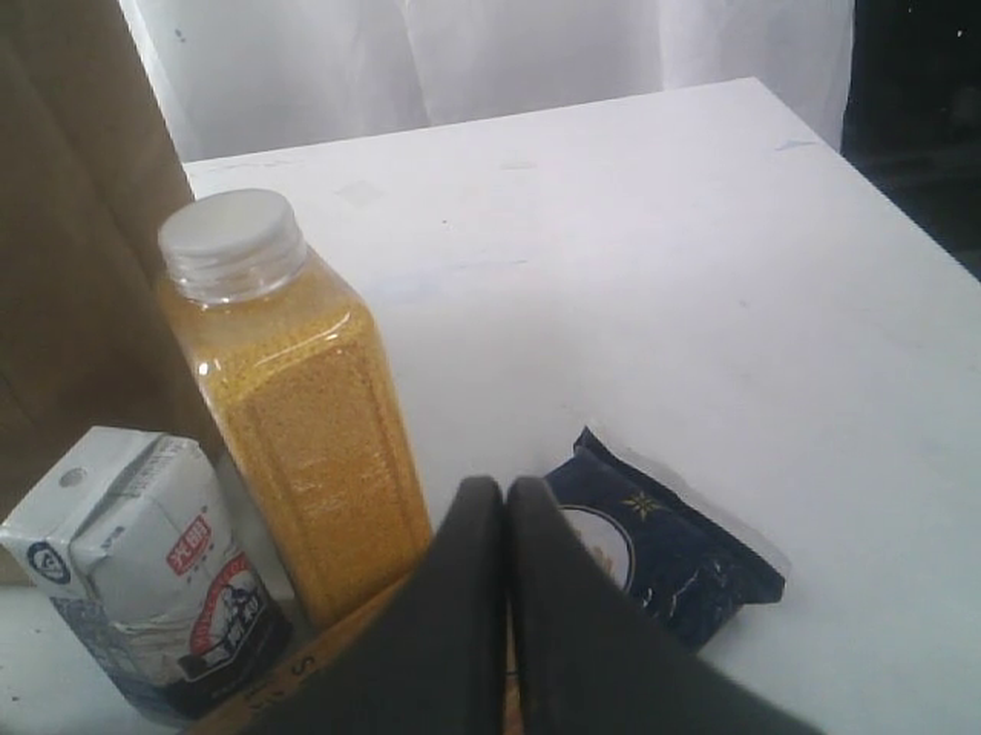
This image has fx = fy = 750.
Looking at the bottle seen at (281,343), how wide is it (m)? ~0.052 meters
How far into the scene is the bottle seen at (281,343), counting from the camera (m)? ~0.219 meters
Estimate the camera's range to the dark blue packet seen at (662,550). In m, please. ~0.264 meters
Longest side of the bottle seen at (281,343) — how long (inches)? ~5.8 inches
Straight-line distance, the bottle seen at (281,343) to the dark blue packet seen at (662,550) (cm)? ~14.8 centimeters
